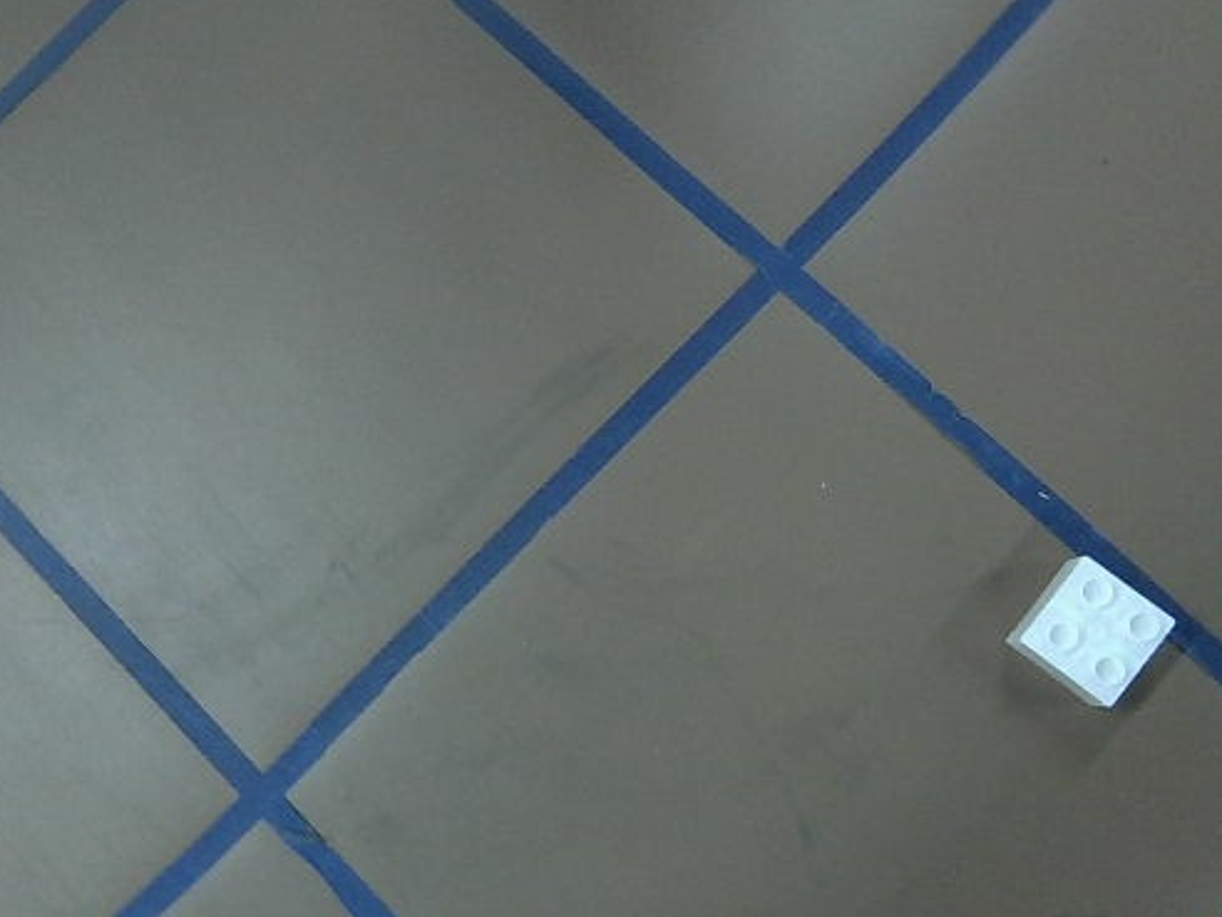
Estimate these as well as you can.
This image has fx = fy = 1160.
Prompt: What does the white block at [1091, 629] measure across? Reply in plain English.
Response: Around 3.4 centimeters across.

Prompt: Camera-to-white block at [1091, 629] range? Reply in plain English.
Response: Close to 33.3 centimeters.

